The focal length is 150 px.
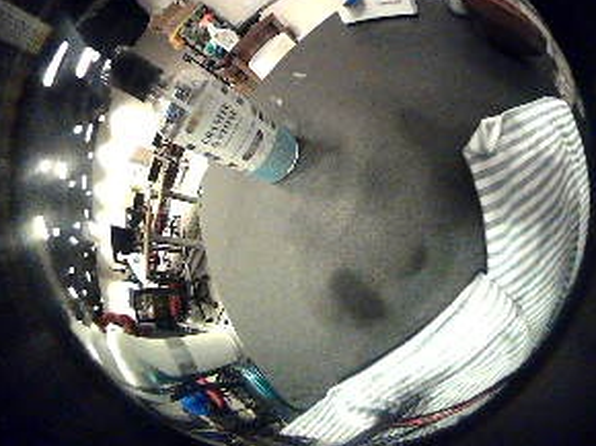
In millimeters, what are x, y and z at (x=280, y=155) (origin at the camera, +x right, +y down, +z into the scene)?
(-20, -71, 154)

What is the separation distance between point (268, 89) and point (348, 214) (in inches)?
12.43

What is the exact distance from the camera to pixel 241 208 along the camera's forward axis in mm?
235

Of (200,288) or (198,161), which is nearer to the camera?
(200,288)

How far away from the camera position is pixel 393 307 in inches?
4.26

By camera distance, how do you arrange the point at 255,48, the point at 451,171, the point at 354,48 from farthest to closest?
1. the point at 255,48
2. the point at 354,48
3. the point at 451,171

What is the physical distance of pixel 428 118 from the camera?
0.089 meters

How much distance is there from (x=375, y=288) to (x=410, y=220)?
6.2 centimetres

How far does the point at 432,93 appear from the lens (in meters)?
0.081

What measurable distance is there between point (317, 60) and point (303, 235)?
0.298 m

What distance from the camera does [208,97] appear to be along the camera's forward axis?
82mm

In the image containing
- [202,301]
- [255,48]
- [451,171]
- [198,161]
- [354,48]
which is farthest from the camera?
[198,161]

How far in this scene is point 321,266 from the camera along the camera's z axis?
0.492 ft

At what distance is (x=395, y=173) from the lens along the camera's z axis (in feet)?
0.368

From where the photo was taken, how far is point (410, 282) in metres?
0.103

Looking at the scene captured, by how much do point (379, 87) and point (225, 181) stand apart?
0.979ft

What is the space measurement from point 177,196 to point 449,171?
2706mm

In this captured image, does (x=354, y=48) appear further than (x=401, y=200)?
Yes

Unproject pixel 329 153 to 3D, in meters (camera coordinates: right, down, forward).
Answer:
(0.034, -0.074, 0.152)

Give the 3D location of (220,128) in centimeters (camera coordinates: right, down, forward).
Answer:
(-6.5, -7.1, 10.1)

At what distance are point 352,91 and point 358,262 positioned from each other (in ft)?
0.635

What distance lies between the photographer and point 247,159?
0.137 metres

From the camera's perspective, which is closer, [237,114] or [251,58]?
[237,114]
